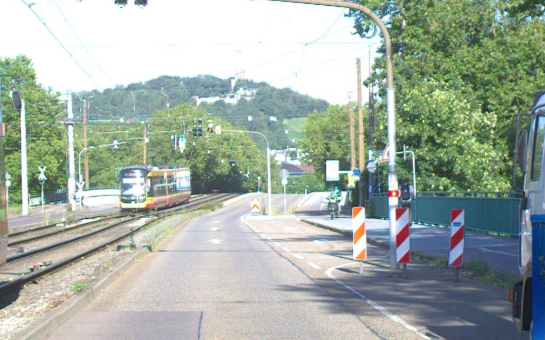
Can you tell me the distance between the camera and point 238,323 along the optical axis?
20787 mm

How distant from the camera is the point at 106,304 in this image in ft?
80.9

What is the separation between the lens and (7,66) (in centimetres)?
2292

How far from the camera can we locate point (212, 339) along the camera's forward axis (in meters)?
18.8

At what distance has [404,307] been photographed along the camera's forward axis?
2432 centimetres

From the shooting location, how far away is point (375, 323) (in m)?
21.1

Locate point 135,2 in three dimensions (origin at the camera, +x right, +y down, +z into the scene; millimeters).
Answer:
(-2729, -3326, 36240)

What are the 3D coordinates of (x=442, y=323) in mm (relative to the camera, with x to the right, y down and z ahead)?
(1974, 1772, 20947)

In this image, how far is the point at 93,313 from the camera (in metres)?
22.4

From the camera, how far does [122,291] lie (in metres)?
27.3

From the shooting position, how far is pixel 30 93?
81.6ft
